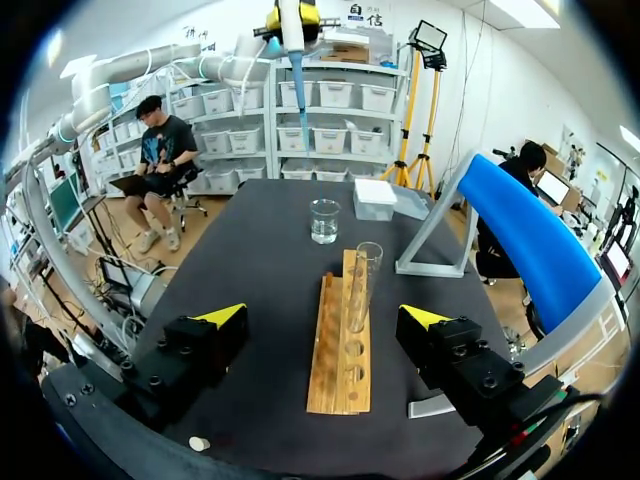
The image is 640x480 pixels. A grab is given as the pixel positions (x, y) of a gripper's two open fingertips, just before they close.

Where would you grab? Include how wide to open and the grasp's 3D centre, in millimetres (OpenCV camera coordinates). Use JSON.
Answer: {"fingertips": [[305, 218], [343, 219]], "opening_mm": 84, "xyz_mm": [1, -32, 465]}

